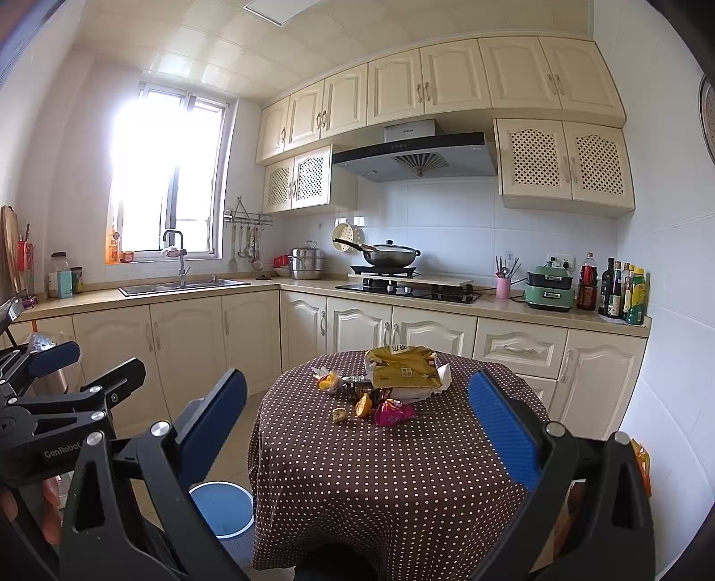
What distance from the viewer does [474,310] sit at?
42.63 inches

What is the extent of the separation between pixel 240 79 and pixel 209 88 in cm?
30.6

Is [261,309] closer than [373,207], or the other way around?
[261,309]

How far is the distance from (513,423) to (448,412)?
42.8 cm

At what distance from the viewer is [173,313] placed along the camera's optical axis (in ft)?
3.783

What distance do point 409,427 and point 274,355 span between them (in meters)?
1.501

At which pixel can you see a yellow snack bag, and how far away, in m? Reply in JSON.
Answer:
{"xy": [402, 369], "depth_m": 0.506}

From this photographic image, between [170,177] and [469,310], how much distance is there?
2.103 meters

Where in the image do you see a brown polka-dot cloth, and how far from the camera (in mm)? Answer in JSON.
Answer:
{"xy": [384, 474], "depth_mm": 301}

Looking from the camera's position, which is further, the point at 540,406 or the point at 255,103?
the point at 255,103

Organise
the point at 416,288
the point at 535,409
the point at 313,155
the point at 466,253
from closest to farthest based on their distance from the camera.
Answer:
the point at 535,409, the point at 416,288, the point at 466,253, the point at 313,155

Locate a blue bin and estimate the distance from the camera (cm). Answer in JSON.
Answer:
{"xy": [220, 510], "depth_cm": 63.5}

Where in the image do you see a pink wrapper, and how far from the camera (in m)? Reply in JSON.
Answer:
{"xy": [393, 414], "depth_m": 0.413}

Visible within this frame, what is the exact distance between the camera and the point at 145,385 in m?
1.016

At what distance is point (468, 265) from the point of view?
1.604 meters

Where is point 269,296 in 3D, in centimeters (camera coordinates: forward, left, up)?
(169.2, 54.3, -3.7)

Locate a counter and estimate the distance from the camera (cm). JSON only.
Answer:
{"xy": [178, 296], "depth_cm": 117.5}

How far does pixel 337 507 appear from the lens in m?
0.277

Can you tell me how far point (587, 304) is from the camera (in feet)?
3.354

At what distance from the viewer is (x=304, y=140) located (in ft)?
5.716

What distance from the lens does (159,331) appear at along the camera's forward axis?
1.090 metres

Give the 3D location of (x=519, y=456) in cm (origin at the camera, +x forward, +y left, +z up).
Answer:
(6.6, -5.3, -5.4)
